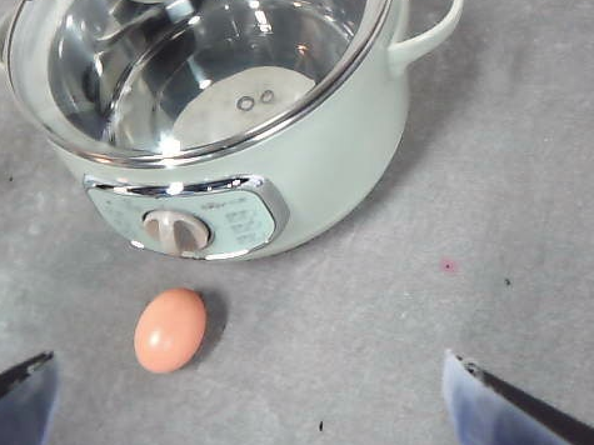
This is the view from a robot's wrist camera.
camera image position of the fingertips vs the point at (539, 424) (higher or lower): higher
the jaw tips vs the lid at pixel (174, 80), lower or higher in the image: lower
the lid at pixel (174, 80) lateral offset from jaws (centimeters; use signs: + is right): -7
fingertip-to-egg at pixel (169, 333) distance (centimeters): 23
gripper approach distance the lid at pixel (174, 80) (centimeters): 36
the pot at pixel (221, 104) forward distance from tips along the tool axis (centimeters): 35
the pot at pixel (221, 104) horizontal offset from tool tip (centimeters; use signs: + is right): -3
